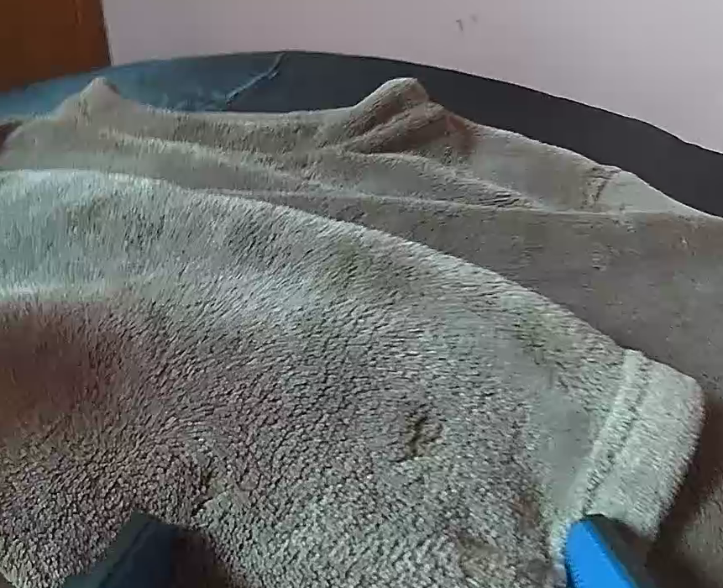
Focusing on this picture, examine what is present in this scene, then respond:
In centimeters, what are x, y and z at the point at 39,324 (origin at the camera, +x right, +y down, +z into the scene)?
(-9.4, 0.6, 13.2)

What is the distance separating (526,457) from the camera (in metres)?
0.110

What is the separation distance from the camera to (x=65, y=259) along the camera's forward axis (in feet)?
0.562

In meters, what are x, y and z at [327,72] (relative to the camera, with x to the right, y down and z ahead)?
(-0.027, -0.180, 0.398)

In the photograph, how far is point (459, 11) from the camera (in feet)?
4.260

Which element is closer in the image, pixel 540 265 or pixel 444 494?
pixel 444 494

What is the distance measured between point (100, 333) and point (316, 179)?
0.149 metres

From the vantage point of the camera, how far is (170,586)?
0.092 meters

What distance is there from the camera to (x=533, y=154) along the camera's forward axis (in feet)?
0.878

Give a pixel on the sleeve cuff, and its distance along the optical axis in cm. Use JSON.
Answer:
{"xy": [654, 430], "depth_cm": 10.7}

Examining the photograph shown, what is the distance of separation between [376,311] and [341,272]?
0.75 inches

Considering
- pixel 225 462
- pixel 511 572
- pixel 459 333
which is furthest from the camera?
pixel 459 333

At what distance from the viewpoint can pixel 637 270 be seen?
18.2 centimetres

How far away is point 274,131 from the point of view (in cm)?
28.5

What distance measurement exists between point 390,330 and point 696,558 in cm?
10.1

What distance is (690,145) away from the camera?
1.223 feet

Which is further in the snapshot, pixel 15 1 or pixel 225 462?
pixel 15 1

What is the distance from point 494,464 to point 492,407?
0.59 inches
